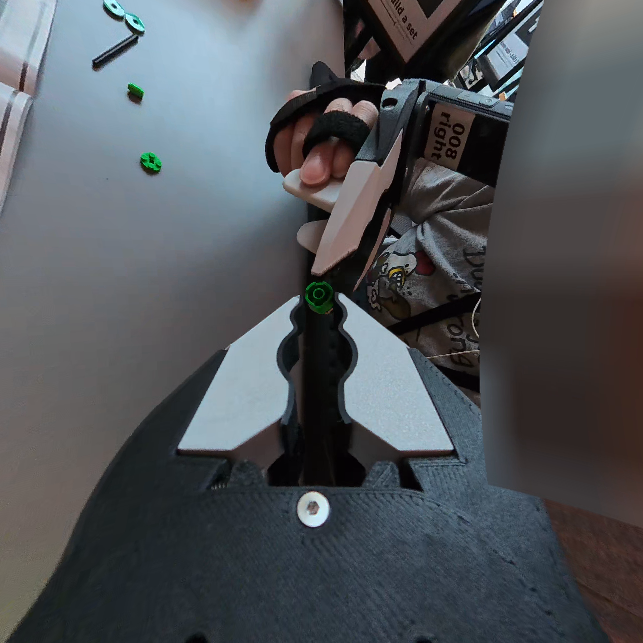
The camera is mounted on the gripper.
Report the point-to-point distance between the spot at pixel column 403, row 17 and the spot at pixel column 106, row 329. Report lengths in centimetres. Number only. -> 77
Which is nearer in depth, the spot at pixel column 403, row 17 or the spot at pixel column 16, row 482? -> spot at pixel column 16, row 482
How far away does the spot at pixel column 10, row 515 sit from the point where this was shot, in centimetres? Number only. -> 15
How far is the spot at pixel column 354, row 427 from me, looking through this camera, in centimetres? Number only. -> 7
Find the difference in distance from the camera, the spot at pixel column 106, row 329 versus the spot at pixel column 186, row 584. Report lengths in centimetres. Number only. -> 16
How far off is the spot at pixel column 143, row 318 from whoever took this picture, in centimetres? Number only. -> 22
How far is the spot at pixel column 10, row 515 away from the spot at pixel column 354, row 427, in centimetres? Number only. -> 22
